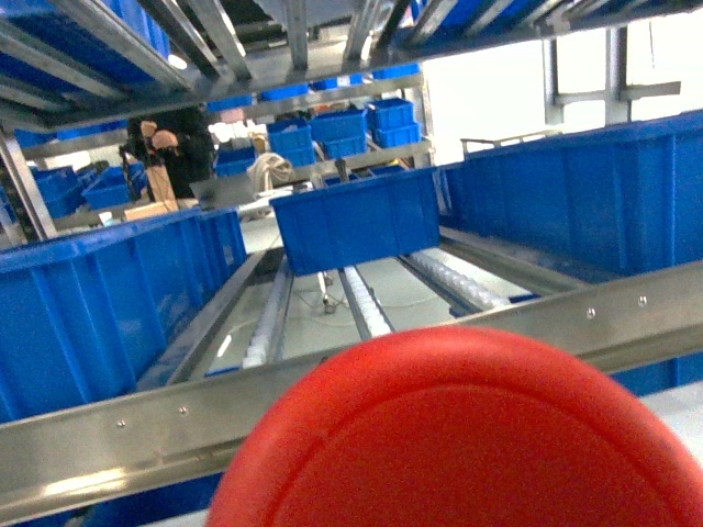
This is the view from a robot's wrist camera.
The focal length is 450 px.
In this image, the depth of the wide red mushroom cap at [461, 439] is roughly 88 millimetres.
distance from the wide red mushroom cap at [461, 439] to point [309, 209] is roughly 830 millimetres
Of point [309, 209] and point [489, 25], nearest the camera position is point [309, 209].
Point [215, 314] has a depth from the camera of 669 millimetres.
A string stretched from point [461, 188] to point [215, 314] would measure 591 millimetres.
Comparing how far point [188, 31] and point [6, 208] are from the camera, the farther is point [6, 208].
